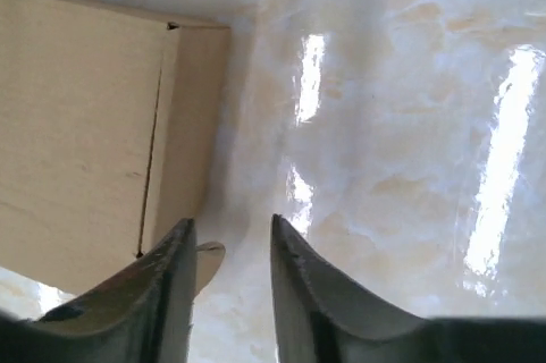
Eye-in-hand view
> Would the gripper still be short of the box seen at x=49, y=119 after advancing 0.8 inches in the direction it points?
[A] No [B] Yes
B
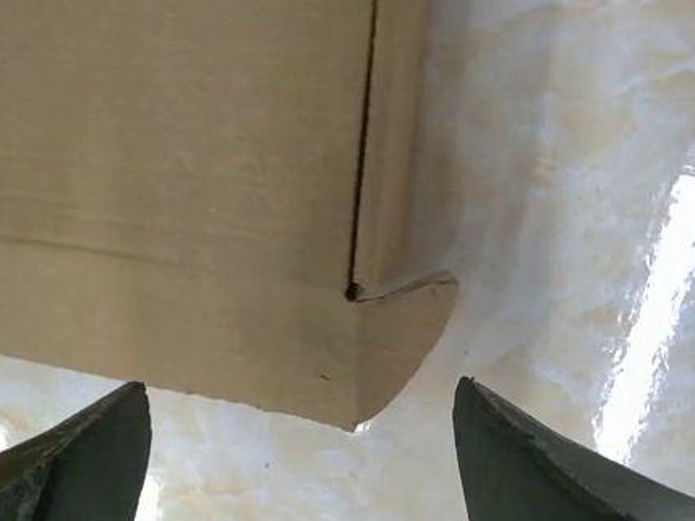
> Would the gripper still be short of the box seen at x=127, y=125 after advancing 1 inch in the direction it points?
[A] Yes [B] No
A
